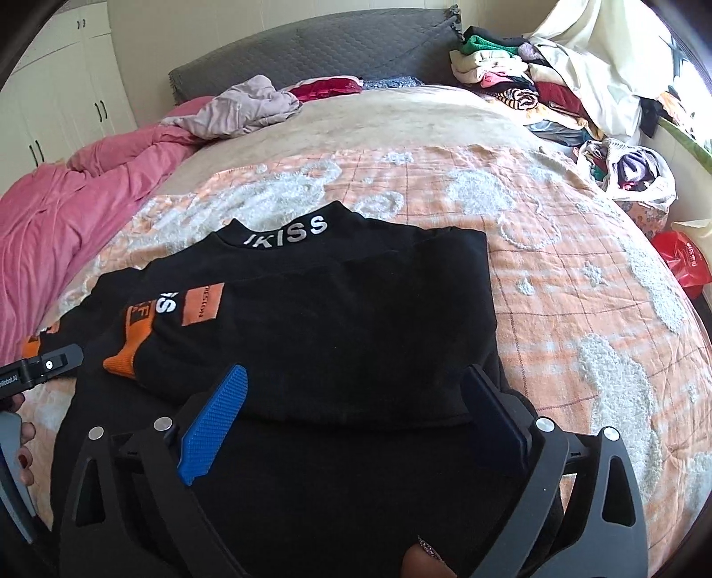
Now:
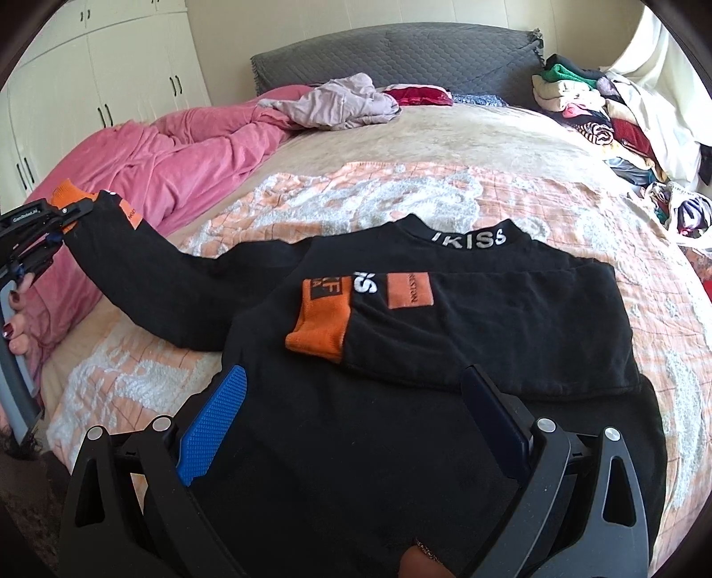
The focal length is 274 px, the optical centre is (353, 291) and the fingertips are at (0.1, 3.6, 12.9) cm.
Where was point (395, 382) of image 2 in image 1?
[168, 400]
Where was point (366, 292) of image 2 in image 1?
[164, 312]
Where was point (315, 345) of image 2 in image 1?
[119, 367]
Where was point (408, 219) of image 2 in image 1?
[230, 226]
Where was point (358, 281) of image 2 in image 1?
[159, 302]
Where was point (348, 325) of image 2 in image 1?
[139, 348]
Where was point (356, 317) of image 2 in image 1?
[151, 338]
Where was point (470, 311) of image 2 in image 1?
[251, 320]
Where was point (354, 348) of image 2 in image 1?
[140, 368]
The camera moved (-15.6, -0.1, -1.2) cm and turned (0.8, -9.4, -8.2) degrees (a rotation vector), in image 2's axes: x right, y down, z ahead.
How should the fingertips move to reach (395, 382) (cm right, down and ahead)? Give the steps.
Same point in image 1: (168, 400)
Lens distortion: too large to triangulate
Estimated depth ≈ 19.5 cm
Right of the camera ≈ 3.1 cm
Down from the camera ≈ 6.8 cm
From the fingertips = (right, down, depth) − fingertips = (3.1, 6.8, 19.5) − (0.1, 3.6, 12.9) = (3.0, 3.2, 6.6) cm
Between the fingers? no
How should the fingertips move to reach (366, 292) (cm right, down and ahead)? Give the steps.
Same point in image 1: (164, 312)
Lens distortion: too large to triangulate
Estimated depth ≈ 25.5 cm
Right of the camera = (x − centre x) × depth ÷ focal length = (366 − 353) × 25.5 ÷ 274 = 1.2 cm
Down from the camera = (y − centre y) × depth ÷ focal length = (292 − 291) × 25.5 ÷ 274 = 0.1 cm
From the fingertips = (right, down, depth) − fingertips = (1.2, 0.1, 25.5) − (0.1, 3.6, 12.9) = (1.1, -3.5, 12.6) cm
Between the fingers? no
